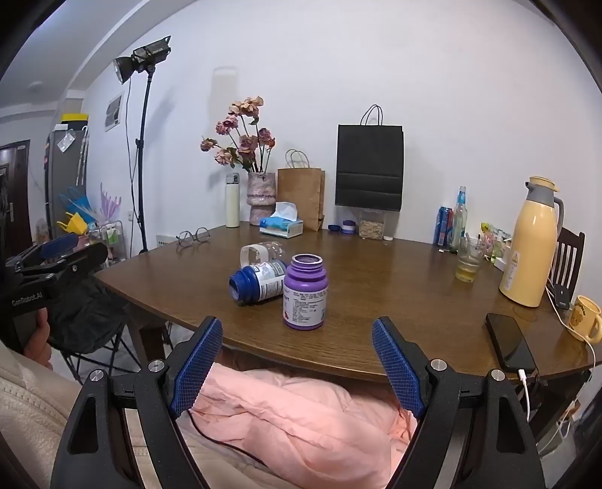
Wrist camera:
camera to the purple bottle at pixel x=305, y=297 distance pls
From where the picture was taken, the purple bottle at pixel x=305, y=297 is about 12.1 inches away.
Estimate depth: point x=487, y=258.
The estimated depth of point x=487, y=258 from the camera is 27.8 inches.
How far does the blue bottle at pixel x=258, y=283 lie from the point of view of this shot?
In this image, the depth of the blue bottle at pixel x=258, y=283 is roughly 14.5 inches.
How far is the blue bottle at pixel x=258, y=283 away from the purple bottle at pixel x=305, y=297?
Taking depth into account, the blue bottle at pixel x=258, y=283 and the purple bottle at pixel x=305, y=297 are 3.8 inches apart.
